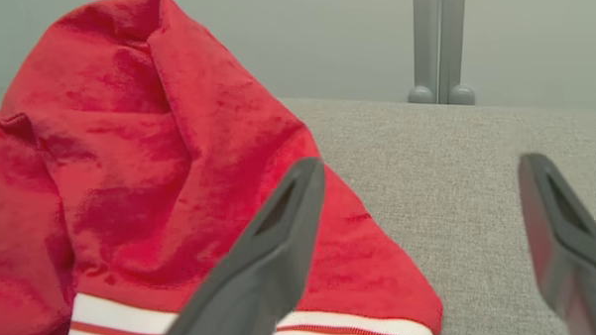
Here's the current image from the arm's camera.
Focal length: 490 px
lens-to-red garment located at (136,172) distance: 25.7 centimetres
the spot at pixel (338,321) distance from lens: 22.4 centimetres
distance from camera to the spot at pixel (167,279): 25.6 centimetres
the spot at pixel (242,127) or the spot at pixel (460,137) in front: The spot at pixel (242,127)
